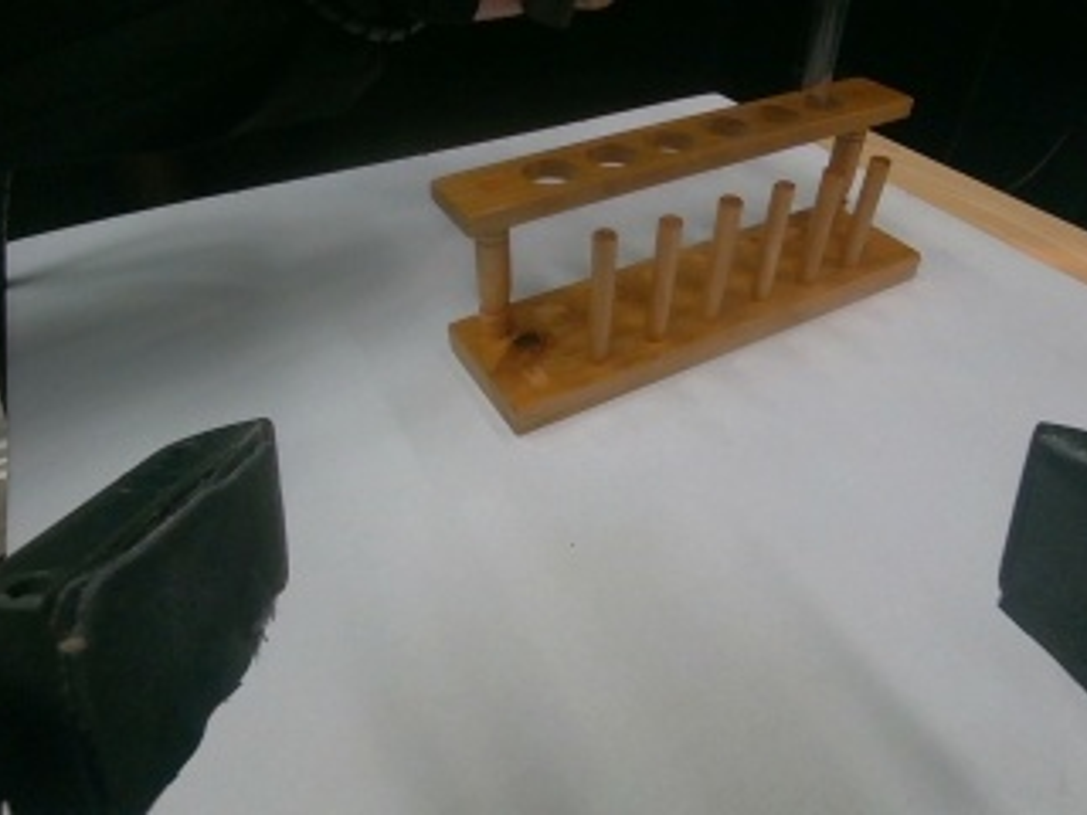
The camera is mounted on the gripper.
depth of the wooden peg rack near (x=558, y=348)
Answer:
32.3 centimeters
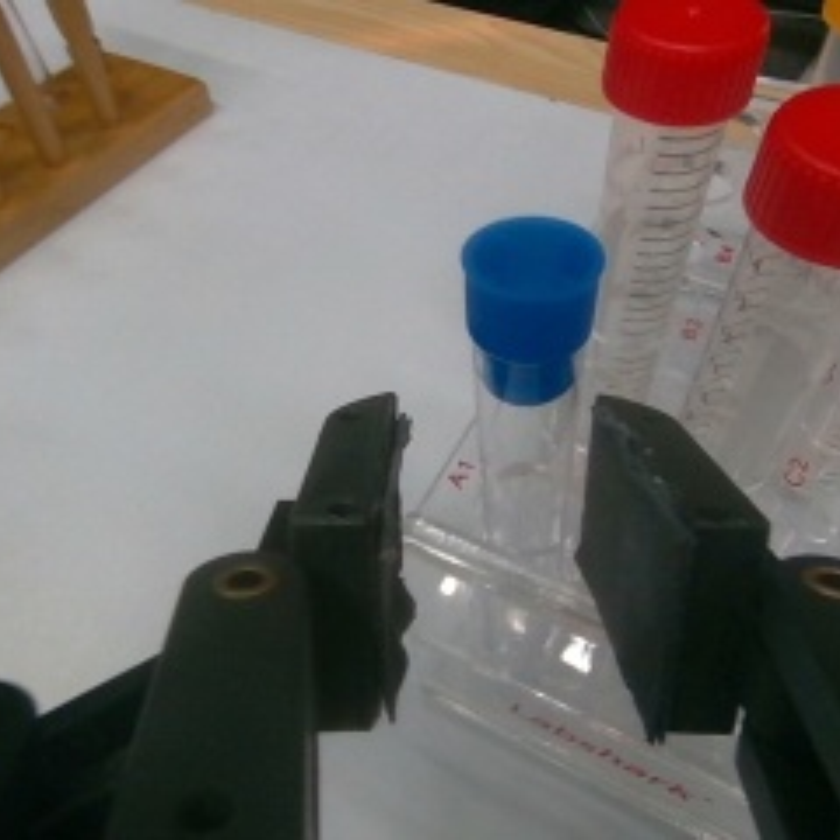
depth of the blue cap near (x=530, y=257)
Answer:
8.7 centimeters
